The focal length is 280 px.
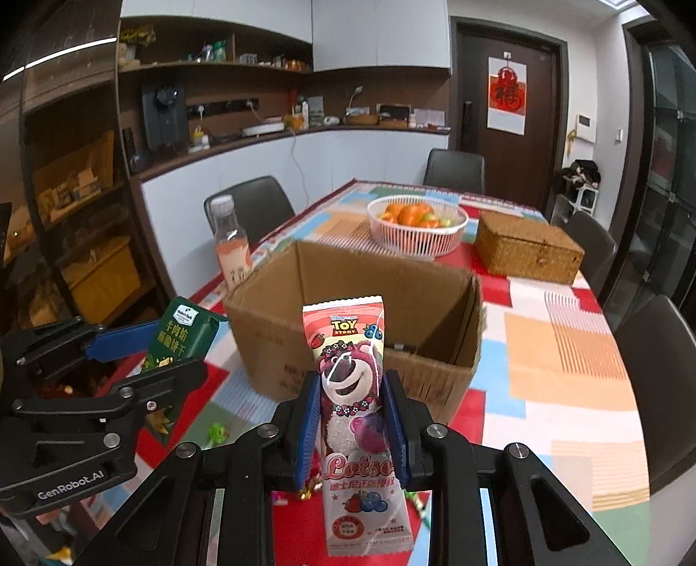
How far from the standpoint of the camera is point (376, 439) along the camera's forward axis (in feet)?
0.325

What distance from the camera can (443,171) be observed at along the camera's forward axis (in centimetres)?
156.2

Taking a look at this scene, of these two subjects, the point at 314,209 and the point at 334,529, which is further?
the point at 314,209

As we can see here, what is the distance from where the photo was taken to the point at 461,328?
12.20 inches

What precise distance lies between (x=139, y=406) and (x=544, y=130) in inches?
105.86

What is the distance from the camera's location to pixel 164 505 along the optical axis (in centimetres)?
4.3

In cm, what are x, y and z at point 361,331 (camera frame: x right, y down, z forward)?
(0.6, 2.1, 11.8)

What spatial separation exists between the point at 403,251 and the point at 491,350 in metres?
0.309

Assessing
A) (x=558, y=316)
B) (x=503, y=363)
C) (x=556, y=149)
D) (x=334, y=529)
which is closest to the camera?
(x=334, y=529)

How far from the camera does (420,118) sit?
72.28 inches

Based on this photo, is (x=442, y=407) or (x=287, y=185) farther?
(x=287, y=185)

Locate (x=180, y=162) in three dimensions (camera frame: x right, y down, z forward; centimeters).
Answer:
(-64.9, -48.2, 86.8)

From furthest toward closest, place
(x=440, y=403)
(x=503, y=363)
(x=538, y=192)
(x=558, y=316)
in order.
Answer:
(x=538, y=192), (x=558, y=316), (x=503, y=363), (x=440, y=403)

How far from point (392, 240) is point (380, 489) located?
0.560 m

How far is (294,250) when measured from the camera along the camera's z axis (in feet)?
1.163

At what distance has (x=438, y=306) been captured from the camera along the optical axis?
0.315m

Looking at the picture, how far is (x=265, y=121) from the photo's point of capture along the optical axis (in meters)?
1.561

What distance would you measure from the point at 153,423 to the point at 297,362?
144 mm

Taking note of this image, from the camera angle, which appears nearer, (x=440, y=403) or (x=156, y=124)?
(x=440, y=403)

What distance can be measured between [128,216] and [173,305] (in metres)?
1.114

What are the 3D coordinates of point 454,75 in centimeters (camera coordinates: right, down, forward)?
(80.3, -162.3, 157.9)

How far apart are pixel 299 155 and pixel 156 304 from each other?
1.204 meters

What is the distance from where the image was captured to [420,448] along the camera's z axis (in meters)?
0.068
